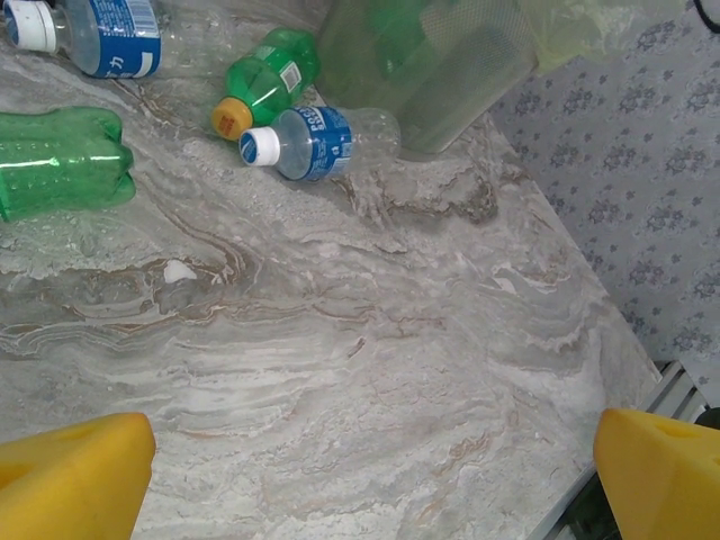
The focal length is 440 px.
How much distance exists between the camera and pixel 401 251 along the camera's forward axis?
44.6cm

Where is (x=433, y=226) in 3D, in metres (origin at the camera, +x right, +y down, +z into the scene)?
(0.077, -0.050, 0.496)

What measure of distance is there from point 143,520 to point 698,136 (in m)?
0.760

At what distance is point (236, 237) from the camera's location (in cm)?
34.8

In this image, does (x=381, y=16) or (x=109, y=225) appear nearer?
(x=109, y=225)

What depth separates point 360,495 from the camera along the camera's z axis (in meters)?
0.301

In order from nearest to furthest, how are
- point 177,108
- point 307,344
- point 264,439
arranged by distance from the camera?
1. point 264,439
2. point 307,344
3. point 177,108

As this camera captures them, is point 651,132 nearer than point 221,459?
No

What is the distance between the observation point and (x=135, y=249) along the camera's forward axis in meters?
0.300

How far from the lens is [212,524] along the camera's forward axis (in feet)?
0.808

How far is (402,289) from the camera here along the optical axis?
42.0 cm

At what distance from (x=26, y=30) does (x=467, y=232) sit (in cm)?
43.6

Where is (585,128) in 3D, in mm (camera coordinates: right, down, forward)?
(357, -230, 710)

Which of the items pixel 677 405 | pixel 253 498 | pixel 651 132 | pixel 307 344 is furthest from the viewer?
pixel 651 132

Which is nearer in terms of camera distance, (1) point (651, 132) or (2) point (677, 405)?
(2) point (677, 405)

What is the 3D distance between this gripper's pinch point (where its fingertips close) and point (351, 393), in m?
0.250

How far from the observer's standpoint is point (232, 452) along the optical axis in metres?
0.271

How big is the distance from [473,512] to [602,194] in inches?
22.33

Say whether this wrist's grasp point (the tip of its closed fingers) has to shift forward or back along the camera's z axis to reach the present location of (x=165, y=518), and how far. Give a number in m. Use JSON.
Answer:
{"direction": "forward", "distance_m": 0.144}

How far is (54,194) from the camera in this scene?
0.249 metres

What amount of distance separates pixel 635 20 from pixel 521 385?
350 millimetres

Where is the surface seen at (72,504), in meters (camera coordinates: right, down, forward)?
(-0.047, 0.037, 0.070)

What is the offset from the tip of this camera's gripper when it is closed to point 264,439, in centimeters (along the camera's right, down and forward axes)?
(-6.6, 7.4, 19.2)

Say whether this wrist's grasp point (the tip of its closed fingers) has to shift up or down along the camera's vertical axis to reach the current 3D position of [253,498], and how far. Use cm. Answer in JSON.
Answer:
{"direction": "down", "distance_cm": 10.2}

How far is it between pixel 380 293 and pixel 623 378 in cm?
36.9

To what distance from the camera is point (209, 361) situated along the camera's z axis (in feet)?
0.952

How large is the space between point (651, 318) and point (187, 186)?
2.281 feet
